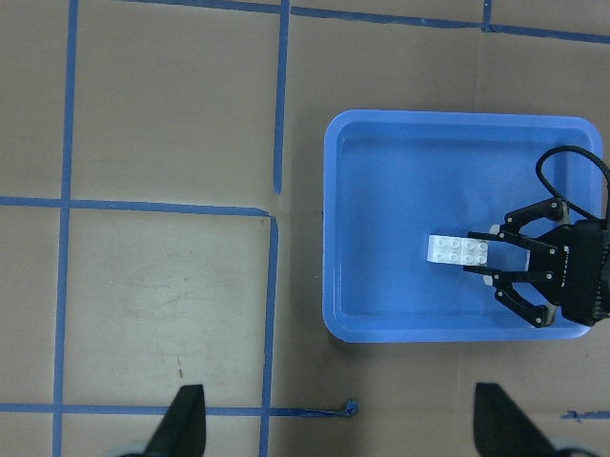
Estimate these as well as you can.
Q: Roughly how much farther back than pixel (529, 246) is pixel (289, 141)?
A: 0.08 meters
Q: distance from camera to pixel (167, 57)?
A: 0.51 meters
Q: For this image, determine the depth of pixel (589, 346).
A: 0.56 meters
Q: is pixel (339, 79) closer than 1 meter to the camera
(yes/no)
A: Yes
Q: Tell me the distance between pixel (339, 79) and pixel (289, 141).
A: 0.10 meters
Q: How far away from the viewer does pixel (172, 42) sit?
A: 0.51 meters
